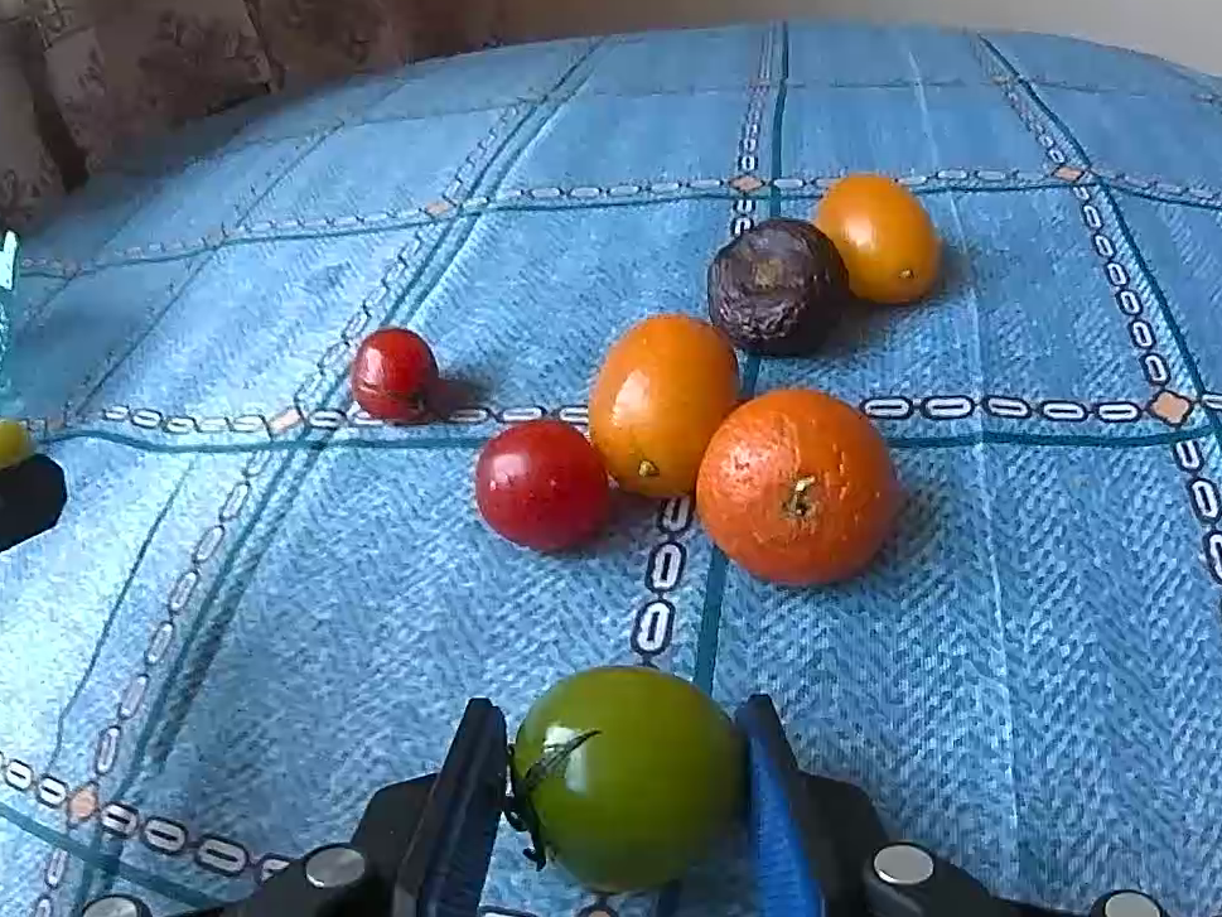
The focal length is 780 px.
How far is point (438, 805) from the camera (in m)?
0.087
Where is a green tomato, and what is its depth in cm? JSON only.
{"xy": [629, 767], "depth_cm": 10.0}
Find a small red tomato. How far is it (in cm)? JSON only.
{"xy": [539, 477], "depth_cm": 15.9}
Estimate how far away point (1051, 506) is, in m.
0.154
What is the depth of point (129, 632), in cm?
17.9
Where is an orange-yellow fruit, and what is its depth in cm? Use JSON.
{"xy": [665, 391], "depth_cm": 15.9}
